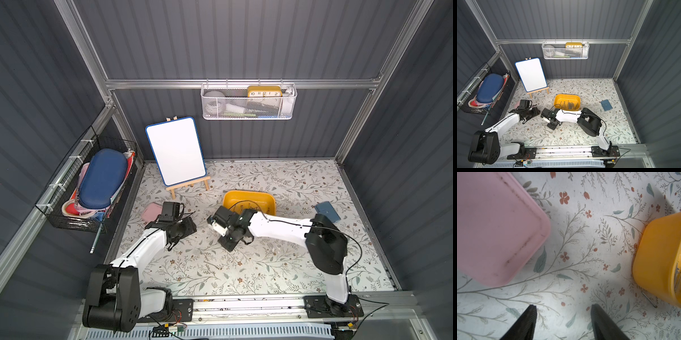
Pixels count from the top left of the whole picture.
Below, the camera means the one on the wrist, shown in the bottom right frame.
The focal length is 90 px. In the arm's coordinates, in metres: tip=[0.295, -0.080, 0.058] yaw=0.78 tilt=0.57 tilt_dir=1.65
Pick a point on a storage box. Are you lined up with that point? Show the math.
Storage box: at (661, 259)
Spot straight below the gripper: (550, 291)
Offset right in the image ~ 0.166 m
Offset up in the image ~ 0.041 m
Image right, in the arm's axes = (cos(yaw), sin(yaw)) = (cos(0.78), sin(0.78)) = (0.711, 0.703)
Image up, in the arm's axes = (-sin(yaw), cos(yaw)) = (-0.703, 0.711)
Move = offset right * image right + offset up * image up = 0.166 * (0.711, 0.703) + 0.041 * (-0.703, 0.711) = (0.089, 0.146) m
Goal = tip + move = (0.295, -0.080) + (0.089, 0.146) = (0.384, 0.066) m
Distance to move = sqrt(0.089**2 + 0.146**2) = 0.171 m
Lined up (within 0.02 m)? 0.171 >= 0.02, so no
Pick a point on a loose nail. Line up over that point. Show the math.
Loose nail: at (649, 300)
Spot straight below the gripper: (550, 291)
Offset right in the image ~ 0.244 m
Offset up in the image ~ -0.059 m
Image right, in the arm's axes = (cos(yaw), sin(yaw)) = (cos(0.78), sin(0.78)) = (0.711, 0.703)
Image up, in the arm's axes = (-sin(yaw), cos(yaw)) = (-0.703, 0.711)
Move = offset right * image right + offset up * image up = 0.244 * (0.711, 0.703) + (-0.059) * (-0.703, 0.711) = (0.215, 0.130) m
Goal = tip + move = (0.295, -0.080) + (0.215, 0.130) = (0.510, 0.050) m
Distance to move = sqrt(0.215**2 + 0.130**2) = 0.251 m
Lined up already (within 0.02 m)? 0.251 >= 0.02, so no
